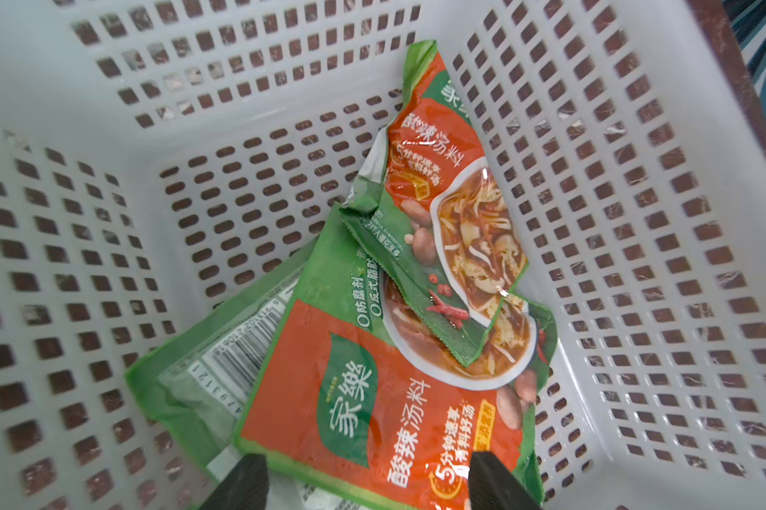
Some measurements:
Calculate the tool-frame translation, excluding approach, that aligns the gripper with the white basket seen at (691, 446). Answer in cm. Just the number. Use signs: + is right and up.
[16.4, -6.0]

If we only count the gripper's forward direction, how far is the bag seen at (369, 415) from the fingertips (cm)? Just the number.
4.3

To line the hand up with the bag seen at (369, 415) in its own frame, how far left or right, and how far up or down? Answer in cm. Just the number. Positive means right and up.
[0.1, -3.0]

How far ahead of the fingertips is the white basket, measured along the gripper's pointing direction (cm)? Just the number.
5.1

